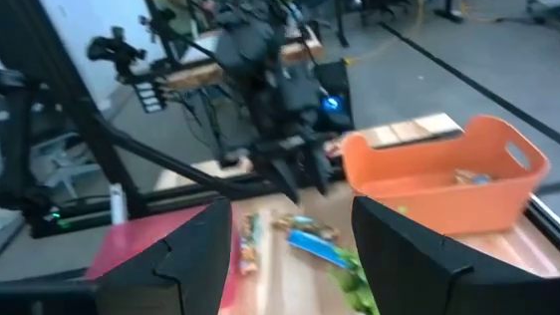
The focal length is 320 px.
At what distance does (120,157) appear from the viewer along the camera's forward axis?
0.654 m

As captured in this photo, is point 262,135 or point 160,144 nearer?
point 262,135

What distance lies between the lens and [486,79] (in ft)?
8.800

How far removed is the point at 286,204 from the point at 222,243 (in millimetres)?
588

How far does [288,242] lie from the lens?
1.933ft

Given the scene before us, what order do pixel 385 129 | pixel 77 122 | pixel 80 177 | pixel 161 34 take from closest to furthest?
pixel 77 122 < pixel 385 129 < pixel 161 34 < pixel 80 177

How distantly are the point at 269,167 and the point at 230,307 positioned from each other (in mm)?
253

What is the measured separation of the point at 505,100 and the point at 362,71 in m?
1.364

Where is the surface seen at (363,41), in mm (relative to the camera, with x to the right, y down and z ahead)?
(1050, -1473, 4142)

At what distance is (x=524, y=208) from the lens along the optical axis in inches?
21.09

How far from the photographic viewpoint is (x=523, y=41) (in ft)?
10.264

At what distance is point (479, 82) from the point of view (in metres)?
2.657

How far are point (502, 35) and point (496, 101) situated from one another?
1.452m

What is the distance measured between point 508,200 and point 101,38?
1707 millimetres

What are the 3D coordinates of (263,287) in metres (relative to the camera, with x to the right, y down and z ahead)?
(-0.027, 0.210, 0.523)

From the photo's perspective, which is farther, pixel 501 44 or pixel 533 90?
pixel 501 44

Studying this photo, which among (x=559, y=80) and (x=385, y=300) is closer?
(x=385, y=300)

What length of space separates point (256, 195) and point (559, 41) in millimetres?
3580

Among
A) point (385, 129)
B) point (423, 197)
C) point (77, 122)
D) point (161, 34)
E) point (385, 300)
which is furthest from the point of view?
point (161, 34)

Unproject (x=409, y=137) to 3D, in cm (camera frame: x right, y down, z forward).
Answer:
(30.5, -4.9, 78.0)

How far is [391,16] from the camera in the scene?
4775 mm

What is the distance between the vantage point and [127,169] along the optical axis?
67.5 centimetres

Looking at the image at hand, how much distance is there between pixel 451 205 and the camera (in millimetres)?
477
